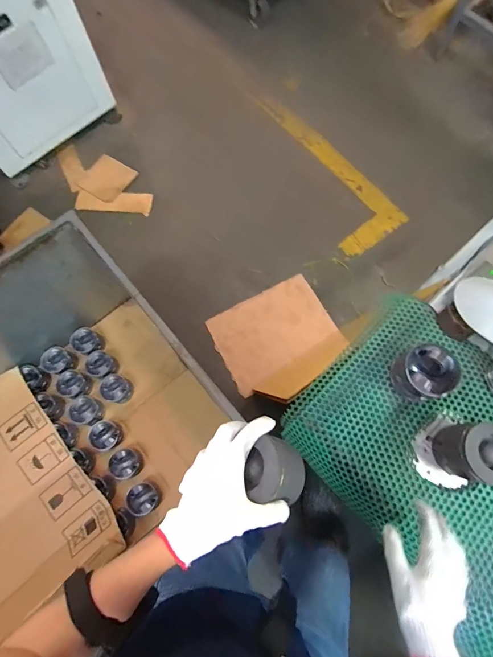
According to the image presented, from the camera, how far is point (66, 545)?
0.982 metres

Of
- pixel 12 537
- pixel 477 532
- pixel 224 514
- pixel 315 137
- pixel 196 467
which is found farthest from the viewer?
pixel 315 137

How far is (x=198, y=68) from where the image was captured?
1.797m

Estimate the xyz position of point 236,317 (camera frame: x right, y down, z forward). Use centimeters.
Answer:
(-4.4, -4.7, 151.6)

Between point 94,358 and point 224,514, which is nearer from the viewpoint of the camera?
point 224,514

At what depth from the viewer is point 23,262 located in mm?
880

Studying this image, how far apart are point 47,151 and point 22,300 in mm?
1169

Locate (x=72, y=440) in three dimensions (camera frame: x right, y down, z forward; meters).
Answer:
(-0.575, 0.370, 1.125)

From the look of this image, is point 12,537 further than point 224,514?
Yes

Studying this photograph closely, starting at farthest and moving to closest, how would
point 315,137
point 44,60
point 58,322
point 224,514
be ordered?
point 315,137 > point 44,60 > point 58,322 > point 224,514

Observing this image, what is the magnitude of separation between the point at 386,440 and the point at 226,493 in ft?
1.125

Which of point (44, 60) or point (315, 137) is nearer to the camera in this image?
point (44, 60)

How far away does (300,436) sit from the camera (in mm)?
632

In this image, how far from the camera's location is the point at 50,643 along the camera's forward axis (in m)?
0.322

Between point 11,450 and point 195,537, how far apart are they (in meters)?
0.975

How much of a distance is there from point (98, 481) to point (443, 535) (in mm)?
952

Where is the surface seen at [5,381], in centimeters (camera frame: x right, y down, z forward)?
(-78.2, 17.1, 111.1)

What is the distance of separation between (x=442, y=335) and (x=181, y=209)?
1547 millimetres

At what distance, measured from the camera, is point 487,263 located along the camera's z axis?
1.881 ft

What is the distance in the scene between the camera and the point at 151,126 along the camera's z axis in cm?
178.3

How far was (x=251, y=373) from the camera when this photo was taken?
56.45 inches

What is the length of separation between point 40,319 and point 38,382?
22.1 cm

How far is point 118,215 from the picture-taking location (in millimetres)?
1738
